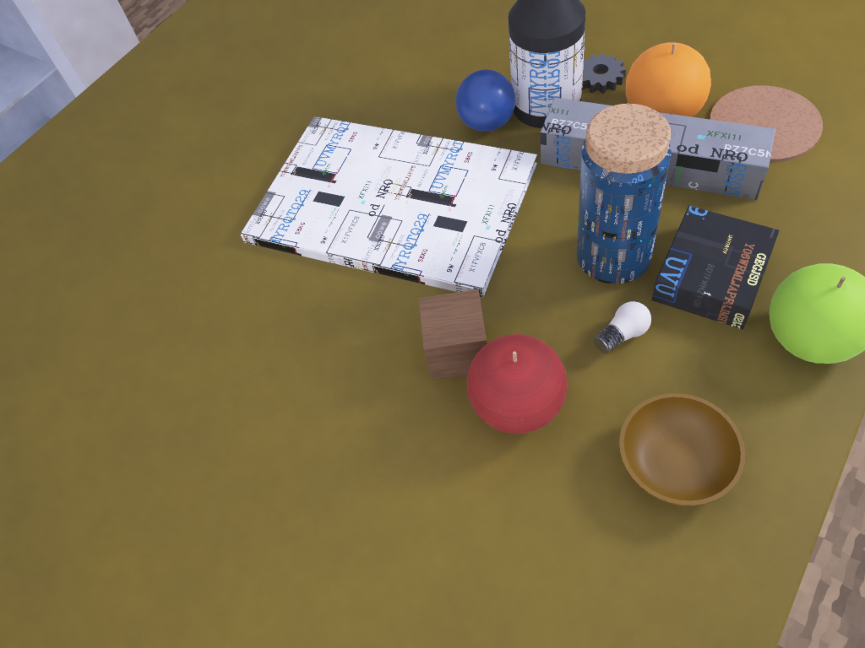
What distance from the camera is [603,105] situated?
0.683 metres

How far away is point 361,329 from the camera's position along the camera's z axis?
0.633 m

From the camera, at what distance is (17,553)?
56.2cm

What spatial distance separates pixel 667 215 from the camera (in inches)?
25.89

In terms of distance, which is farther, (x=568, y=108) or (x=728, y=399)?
(x=568, y=108)

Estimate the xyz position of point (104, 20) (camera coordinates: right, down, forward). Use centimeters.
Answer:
(-84.5, -78.2, 196.4)

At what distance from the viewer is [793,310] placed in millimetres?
530

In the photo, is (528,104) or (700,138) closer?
(700,138)

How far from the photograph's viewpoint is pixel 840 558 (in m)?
1.374

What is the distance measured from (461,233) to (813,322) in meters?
0.284

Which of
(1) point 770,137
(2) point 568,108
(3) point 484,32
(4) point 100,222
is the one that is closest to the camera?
(1) point 770,137

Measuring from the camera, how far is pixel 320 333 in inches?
25.01

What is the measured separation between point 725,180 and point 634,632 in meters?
0.378

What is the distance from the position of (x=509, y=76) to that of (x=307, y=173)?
0.769 ft

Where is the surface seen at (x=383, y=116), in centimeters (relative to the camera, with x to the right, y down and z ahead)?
(-5.0, -21.0, 77.2)

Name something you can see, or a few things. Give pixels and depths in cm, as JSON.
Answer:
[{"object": "book", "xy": [394, 203], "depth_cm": 68.9}, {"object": "coaster", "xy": [775, 113], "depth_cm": 70.1}]

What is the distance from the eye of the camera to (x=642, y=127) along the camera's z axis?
0.520 meters

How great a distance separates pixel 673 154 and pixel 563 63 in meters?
0.127
